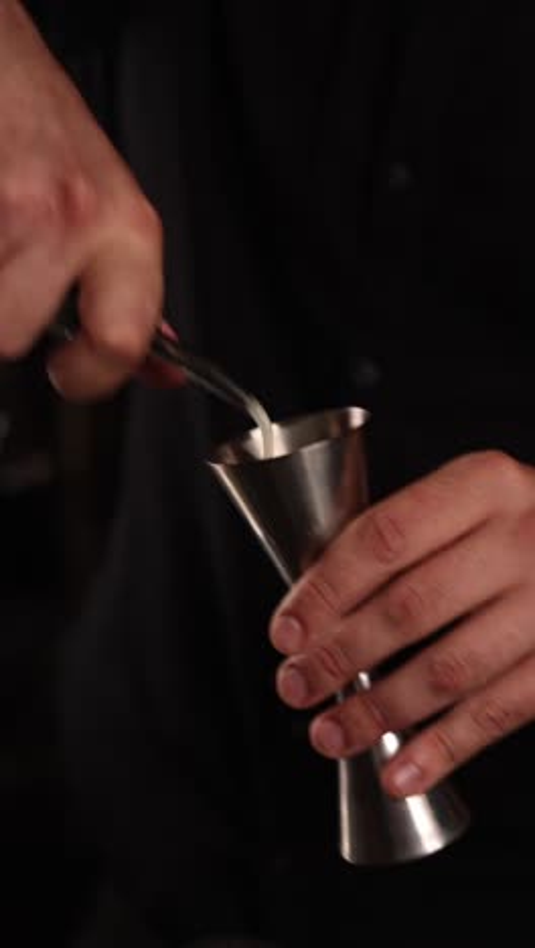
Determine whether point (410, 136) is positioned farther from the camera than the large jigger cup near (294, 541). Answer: yes
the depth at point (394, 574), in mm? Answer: 570
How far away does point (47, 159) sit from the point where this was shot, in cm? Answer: 53.9
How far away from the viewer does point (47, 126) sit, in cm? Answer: 55.0
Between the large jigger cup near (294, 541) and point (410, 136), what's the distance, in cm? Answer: 23.8
